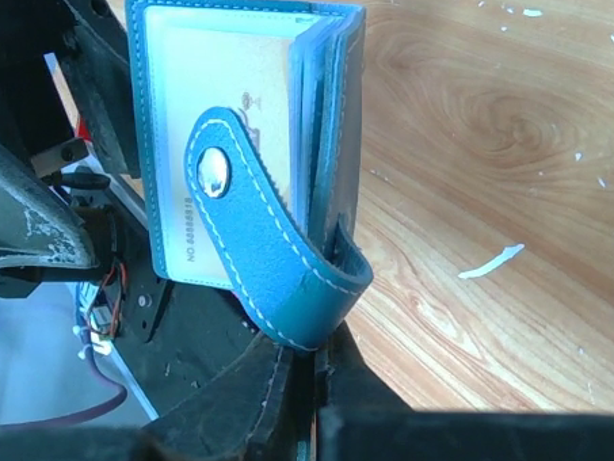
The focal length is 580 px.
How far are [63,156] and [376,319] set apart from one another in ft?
0.54

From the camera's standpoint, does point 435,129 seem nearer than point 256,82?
No

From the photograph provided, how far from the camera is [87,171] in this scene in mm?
547

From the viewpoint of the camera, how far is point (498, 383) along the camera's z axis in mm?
243

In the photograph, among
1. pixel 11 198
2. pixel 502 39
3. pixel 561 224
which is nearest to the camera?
pixel 11 198

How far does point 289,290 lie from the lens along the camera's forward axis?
0.338 feet

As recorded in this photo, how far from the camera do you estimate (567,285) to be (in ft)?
0.73

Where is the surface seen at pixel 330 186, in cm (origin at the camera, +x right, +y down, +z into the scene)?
(0.4, -0.8, 11.0)

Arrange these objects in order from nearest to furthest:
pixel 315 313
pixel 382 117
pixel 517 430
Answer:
pixel 517 430
pixel 315 313
pixel 382 117

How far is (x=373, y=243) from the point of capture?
299 mm

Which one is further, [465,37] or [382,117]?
[382,117]

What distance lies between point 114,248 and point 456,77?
32.3 cm

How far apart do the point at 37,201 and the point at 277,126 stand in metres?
0.08

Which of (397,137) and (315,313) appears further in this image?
(397,137)

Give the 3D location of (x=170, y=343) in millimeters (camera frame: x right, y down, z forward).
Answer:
(-101, 84, 434)

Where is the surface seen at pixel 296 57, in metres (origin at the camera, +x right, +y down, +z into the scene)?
(-0.002, -0.030, 0.103)

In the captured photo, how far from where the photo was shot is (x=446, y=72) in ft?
0.89

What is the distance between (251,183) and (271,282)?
0.059ft

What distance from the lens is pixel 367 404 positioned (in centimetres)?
8.4

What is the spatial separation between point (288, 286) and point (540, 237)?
164 mm

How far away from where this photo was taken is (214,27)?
0.12 meters

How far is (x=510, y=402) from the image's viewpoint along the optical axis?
9.38 inches

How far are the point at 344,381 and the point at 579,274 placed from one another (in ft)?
0.53
